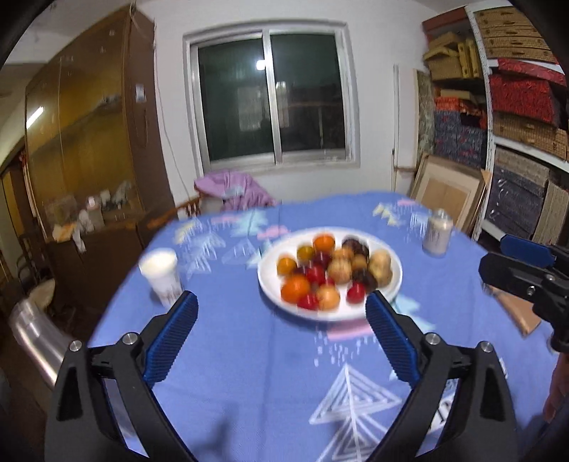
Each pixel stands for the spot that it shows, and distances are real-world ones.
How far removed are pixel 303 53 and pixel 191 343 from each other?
1.750 m

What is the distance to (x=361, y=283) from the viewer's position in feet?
1.059

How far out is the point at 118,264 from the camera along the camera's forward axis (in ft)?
3.288

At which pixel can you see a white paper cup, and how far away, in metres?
[160,274], 0.323 metres

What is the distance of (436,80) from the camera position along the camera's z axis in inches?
40.18

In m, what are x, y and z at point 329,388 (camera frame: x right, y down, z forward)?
(0.059, 0.187, 0.213)

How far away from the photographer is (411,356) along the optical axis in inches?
2.30

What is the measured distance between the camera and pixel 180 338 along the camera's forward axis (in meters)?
0.083

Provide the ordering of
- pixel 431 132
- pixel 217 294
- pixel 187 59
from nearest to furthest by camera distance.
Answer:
1. pixel 217 294
2. pixel 187 59
3. pixel 431 132

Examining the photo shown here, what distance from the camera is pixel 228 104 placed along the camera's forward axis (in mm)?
1349

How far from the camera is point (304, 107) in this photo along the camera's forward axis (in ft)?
4.549

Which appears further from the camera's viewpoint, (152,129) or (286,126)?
(286,126)

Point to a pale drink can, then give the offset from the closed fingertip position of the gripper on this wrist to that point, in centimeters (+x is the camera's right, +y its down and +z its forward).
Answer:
(437, 233), offset (33.8, -3.7, 25.5)

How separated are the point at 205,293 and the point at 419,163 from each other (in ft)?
5.648

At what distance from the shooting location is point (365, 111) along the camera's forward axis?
1.296 m

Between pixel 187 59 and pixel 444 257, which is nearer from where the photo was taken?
pixel 444 257

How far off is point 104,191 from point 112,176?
0.310 metres

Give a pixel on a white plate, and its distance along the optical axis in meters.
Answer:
[395, 274], 0.342 meters

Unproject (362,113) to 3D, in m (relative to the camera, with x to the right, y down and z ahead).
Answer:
(0.571, -0.857, 1.302)

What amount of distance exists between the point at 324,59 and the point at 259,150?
0.875 meters
